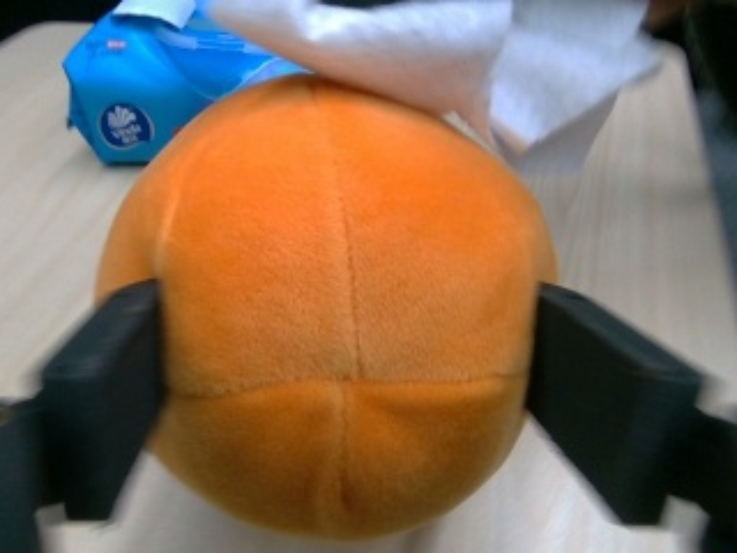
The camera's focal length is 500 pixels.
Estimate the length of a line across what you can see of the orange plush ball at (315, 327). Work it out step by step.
True size ~ 8.0 cm
Endpoints: (256, 520), (386, 100)
Size in pixels = sqrt((386 - 256)**2 + (520 - 100)**2) = 440 px
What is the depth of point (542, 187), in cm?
26.6
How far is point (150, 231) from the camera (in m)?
0.087
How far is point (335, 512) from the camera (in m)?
0.077
